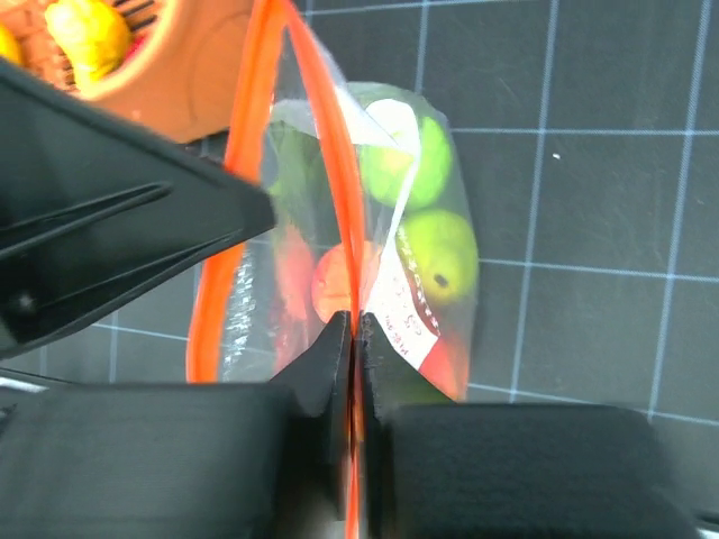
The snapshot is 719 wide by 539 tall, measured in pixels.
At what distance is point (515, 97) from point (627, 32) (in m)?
0.092

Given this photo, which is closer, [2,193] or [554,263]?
[2,193]

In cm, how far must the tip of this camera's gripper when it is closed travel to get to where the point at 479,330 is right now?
25.2

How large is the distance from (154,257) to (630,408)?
0.370 meters

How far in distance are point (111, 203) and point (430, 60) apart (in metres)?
0.335

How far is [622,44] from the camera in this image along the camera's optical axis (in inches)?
13.24

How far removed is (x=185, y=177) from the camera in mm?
124

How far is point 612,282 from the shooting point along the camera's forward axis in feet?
1.135

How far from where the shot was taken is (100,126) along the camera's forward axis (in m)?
0.106

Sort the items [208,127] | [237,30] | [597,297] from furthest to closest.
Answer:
[208,127]
[597,297]
[237,30]

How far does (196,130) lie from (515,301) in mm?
317

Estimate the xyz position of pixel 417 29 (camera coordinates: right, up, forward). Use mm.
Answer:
(49, 208, 379)

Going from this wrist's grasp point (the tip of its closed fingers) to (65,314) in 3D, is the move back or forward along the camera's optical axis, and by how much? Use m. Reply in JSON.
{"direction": "back", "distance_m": 0.040}

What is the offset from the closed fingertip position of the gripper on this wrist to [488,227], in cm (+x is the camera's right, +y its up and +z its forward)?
(11.0, 5.3, 22.1)

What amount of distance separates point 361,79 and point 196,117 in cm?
14.8

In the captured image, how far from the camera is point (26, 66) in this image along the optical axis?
475 millimetres

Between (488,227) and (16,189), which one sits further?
(488,227)

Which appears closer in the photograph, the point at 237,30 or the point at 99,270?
the point at 99,270

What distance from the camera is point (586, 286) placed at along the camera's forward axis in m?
0.351

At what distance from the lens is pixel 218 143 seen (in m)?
0.437

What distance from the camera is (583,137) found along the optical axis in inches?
13.66

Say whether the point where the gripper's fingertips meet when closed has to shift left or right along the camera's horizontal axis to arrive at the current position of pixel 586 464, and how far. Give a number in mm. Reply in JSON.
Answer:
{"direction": "right", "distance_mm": 19}

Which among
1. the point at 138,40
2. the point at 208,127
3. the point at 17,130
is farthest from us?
the point at 138,40

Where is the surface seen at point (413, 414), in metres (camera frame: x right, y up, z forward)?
(0.004, -0.011, 0.034)

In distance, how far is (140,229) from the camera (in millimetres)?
121

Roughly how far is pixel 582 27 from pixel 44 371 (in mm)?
657

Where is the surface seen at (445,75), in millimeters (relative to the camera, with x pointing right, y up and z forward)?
(72, 165, 375)
